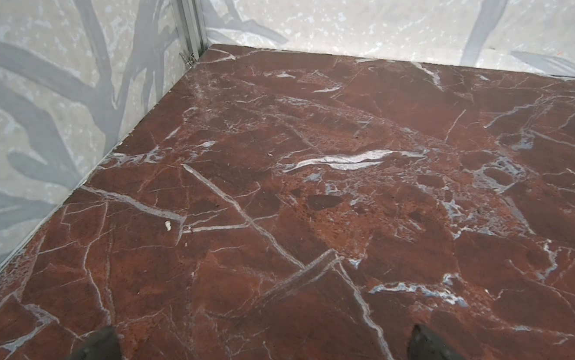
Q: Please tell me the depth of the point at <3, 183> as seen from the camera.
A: The camera is 0.237 m from the point at <3, 183>.
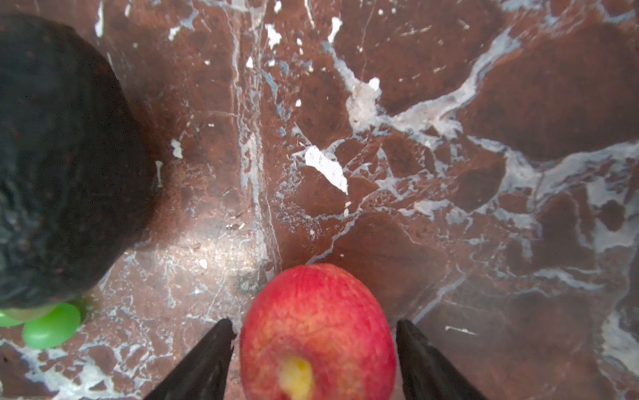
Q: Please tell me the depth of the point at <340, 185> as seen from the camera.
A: The camera is 0.111 m from the point at <340, 185>.
